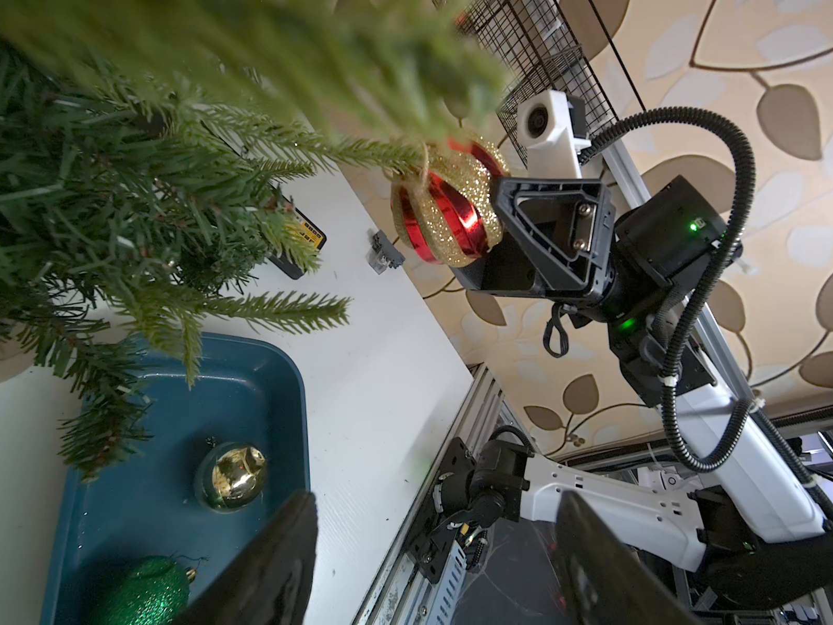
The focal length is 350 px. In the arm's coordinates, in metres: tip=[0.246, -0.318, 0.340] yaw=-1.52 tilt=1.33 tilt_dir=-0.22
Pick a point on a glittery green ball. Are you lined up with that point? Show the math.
Glittery green ball: at (149, 595)
Where the gripper would land if it went straight down: (139, 592)
Error right in the picture ≈ 0.006 m
Error up in the picture ≈ -0.001 m
Picture right, in the arm's axes = (cos(yaw), sin(yaw)) = (cos(-1.52), sin(-1.52)) = (0.051, -0.999)
Picture up, in the arm's axes = (-sin(yaw), cos(yaw)) = (0.999, 0.051)
Move = error right · picture right + error up · picture up = 0.006 · (0.051, -0.999) + (-0.001) · (0.999, 0.051) = (-0.001, -0.006) m
New position = tip + move = (0.246, -0.318) + (-0.001, -0.006) = (0.245, -0.324) m
Distance to move = √((-0.001)² + (-0.006)²) = 0.006 m
Lined up (within 0.02 m)? 0.006 < 0.02, so yes
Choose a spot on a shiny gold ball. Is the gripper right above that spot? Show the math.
Shiny gold ball: at (228, 483)
Where the gripper would land if it went straight down: (139, 592)
Error right in the picture ≈ 0.032 m
Error up in the picture ≈ 0.074 m
Picture right, in the arm's axes = (cos(yaw), sin(yaw)) = (cos(-1.52), sin(-1.52)) = (0.051, -0.999)
Picture up, in the arm's axes = (-sin(yaw), cos(yaw)) = (0.999, 0.051)
Move = error right · picture right + error up · picture up = 0.032 · (0.051, -0.999) + 0.074 · (0.999, 0.051) = (0.076, -0.028) m
New position = tip + move = (0.246, -0.318) + (0.076, -0.028) = (0.322, -0.346) m
Distance to move = √(0.076² + (-0.028)²) = 0.081 m
Lined up (within 0.02 m)? 0.081 ≥ 0.02, so no
